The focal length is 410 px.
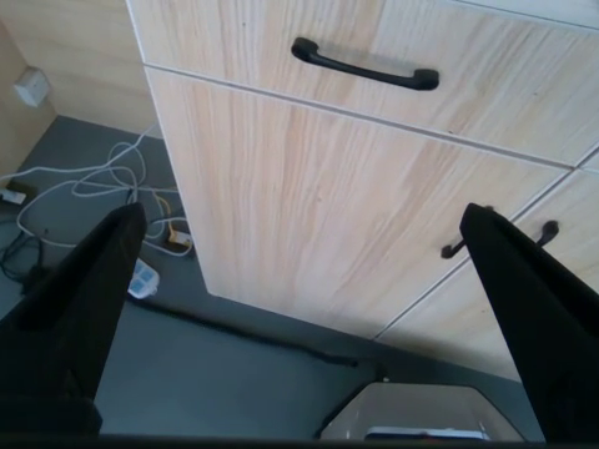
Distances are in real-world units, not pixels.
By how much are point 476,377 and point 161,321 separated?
2.533ft

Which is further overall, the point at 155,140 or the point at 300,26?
the point at 155,140

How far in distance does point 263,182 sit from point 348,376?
637 millimetres

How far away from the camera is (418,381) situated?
99.7cm

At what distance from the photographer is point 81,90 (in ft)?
3.694

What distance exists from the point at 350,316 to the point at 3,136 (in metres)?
1.008

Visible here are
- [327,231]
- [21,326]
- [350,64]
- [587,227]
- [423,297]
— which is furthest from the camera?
[423,297]

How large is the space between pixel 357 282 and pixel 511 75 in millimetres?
462

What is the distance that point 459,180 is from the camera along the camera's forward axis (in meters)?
0.461

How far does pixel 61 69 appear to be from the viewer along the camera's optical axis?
107.2 centimetres

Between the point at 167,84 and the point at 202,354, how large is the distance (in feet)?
2.373

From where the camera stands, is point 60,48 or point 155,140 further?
point 155,140

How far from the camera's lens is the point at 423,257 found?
0.620 meters

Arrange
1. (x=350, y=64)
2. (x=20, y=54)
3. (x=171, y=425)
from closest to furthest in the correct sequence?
1. (x=350, y=64)
2. (x=171, y=425)
3. (x=20, y=54)

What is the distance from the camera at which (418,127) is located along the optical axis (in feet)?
1.343

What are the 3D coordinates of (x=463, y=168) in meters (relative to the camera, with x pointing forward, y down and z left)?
(0.444, -0.058, -0.171)

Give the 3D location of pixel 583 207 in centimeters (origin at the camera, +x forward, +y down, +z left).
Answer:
(45.6, -1.8, -29.9)

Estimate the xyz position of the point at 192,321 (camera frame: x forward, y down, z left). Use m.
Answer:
(1.014, 0.239, 0.262)

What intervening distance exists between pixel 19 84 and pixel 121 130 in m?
0.277

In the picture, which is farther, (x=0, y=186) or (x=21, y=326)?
(x=0, y=186)

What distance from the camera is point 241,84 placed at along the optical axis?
41.3cm

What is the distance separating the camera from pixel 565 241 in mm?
510

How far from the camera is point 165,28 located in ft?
1.232
